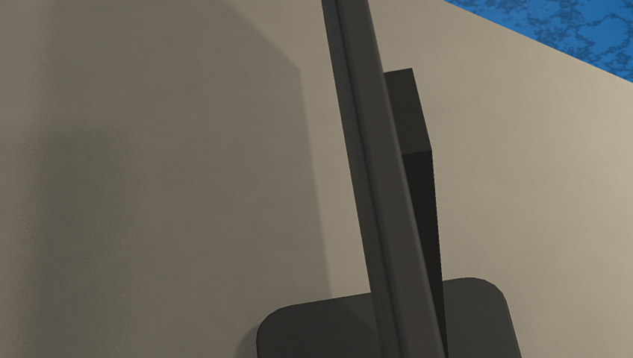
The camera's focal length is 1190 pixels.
**I need to know: is the surface at (428, 296) over 4 inches from the camera? Return a boolean.**
True

**Quick check: how far is the surface at (502, 335) from the surface at (567, 130)? Round it. Spell it out.**
Eight inches

**Compute the depth of the surface at (435, 294) in camera coordinates. Round it. Spell it out.**
Twenty-three inches

**between the surface at (437, 307) and the surface at (124, 124) which is further from camera**
The surface at (124, 124)

**How far off is the surface at (337, 341) from the surface at (435, 294)? Round it. Spell it out.**
Eight inches

